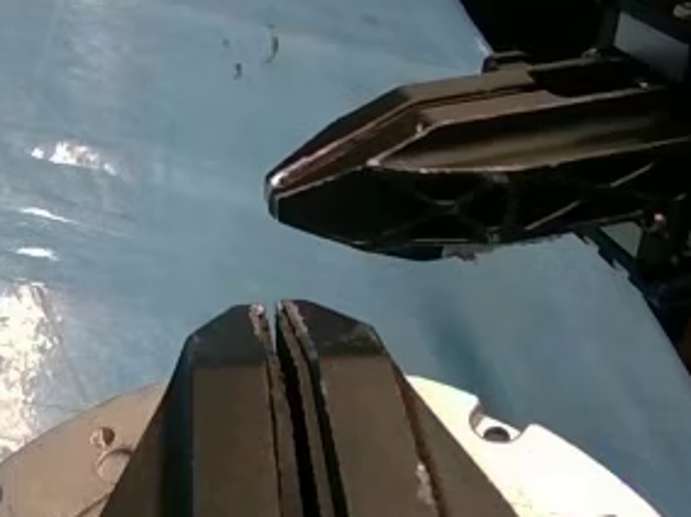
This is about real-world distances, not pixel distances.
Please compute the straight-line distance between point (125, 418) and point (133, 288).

8.9 centimetres

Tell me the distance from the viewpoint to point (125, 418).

13.5 centimetres

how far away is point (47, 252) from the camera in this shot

21.9 centimetres

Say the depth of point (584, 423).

25.1 centimetres

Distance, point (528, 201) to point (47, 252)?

11.2 centimetres

